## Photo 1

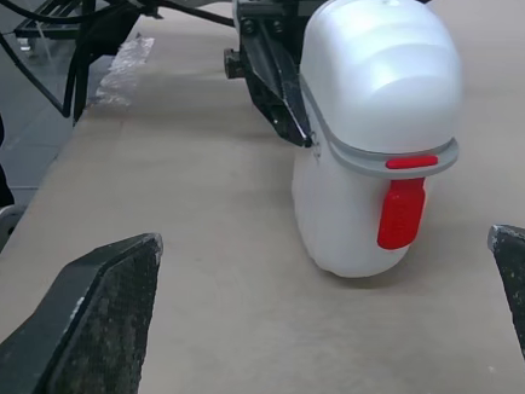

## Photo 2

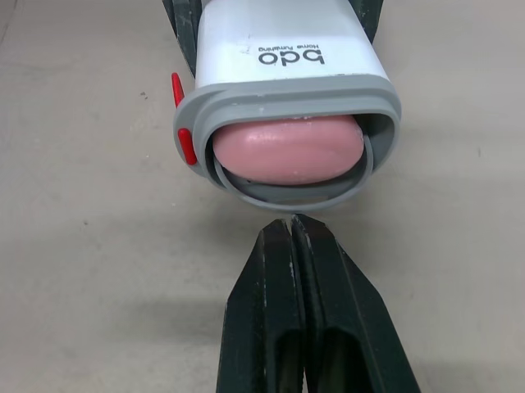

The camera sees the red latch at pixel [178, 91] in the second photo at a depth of 13 centimeters.
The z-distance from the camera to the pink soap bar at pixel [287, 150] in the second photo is 9 centimeters.
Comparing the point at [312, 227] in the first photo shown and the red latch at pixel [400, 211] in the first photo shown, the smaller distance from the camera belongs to the red latch at pixel [400, 211] in the first photo shown.
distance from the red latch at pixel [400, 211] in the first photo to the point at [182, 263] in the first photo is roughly 9 centimeters
